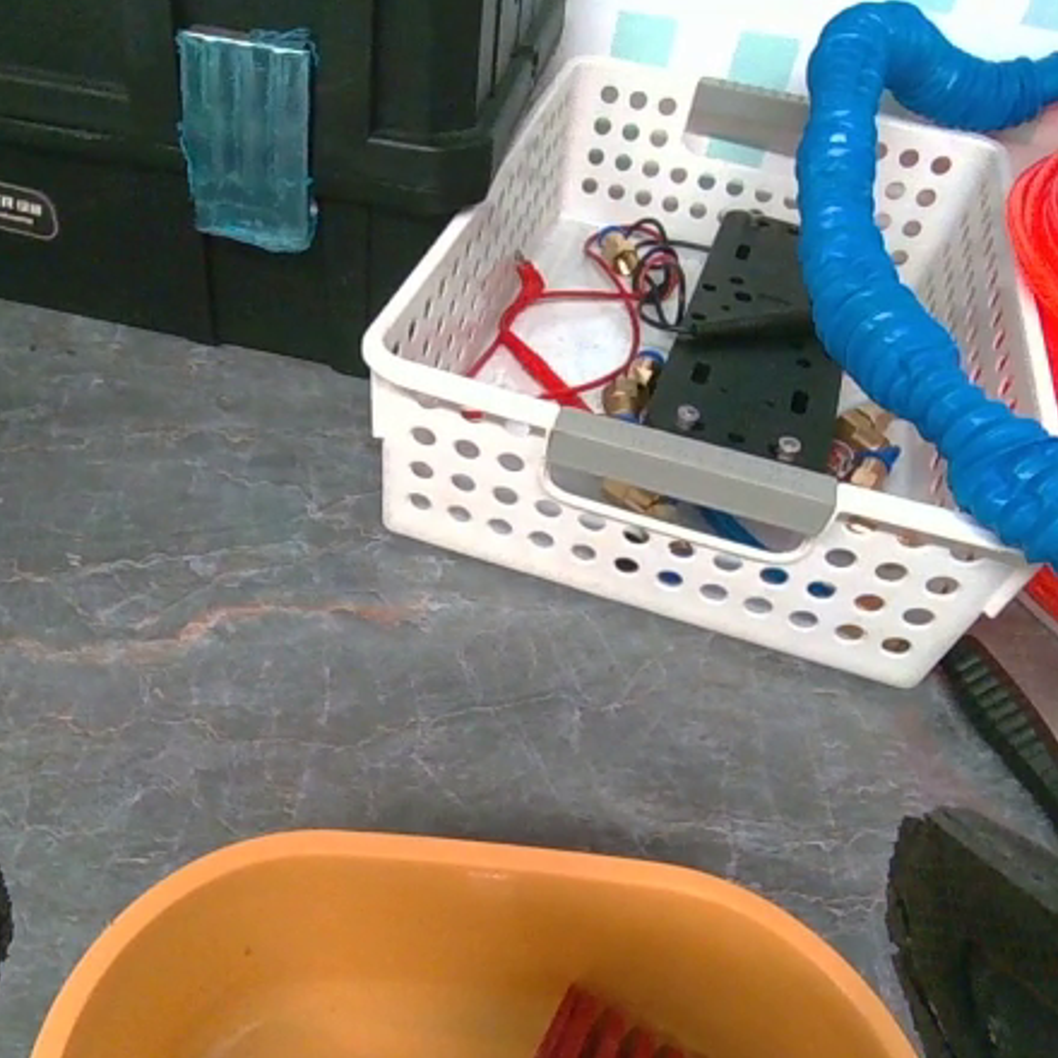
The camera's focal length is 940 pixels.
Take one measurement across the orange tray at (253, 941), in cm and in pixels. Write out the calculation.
True size ~ 14.9 cm
Edge pixels: (68, 979), (862, 979)
Apparent size = 862 - 68 = 794 px
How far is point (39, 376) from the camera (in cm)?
38.7
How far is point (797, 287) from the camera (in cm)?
41.8
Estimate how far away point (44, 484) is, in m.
0.34
